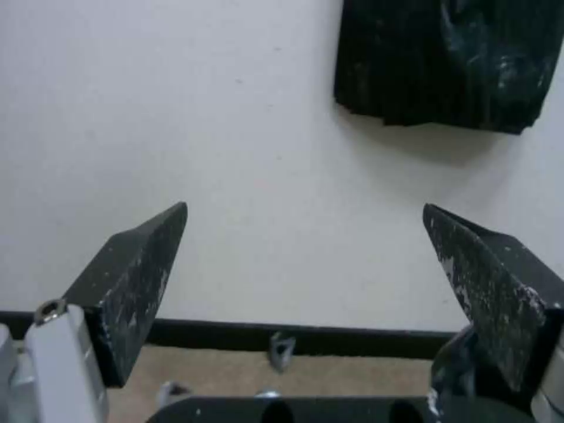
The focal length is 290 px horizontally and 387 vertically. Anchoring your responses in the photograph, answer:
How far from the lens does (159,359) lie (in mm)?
610

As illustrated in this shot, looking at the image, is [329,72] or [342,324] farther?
[342,324]

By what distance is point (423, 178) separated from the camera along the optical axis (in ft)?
1.698

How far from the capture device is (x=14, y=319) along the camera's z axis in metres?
0.618

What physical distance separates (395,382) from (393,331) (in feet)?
0.255

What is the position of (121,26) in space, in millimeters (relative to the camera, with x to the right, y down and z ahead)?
(-249, -218, 439)

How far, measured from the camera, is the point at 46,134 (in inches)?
19.41

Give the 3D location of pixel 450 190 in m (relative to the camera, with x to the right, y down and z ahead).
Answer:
(0.306, -0.034, 0.524)

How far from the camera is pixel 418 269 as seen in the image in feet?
1.898

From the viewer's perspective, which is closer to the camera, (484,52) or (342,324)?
(484,52)

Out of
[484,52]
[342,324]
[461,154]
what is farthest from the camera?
[342,324]

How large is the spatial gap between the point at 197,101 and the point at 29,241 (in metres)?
0.409

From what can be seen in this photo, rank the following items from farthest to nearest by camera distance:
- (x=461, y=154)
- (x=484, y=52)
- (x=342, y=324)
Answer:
(x=342, y=324) > (x=461, y=154) > (x=484, y=52)

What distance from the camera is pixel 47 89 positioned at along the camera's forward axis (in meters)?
0.470

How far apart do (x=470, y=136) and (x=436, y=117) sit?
4.28 inches

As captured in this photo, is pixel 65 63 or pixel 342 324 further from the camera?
pixel 342 324

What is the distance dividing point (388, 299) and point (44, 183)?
68.5cm

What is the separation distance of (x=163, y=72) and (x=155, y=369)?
438 mm

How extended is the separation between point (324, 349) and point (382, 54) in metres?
0.456

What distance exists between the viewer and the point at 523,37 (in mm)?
391

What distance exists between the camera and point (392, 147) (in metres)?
0.501

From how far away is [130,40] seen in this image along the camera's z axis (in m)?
0.446

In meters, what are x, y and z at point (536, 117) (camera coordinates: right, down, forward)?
(0.385, -0.110, 0.434)
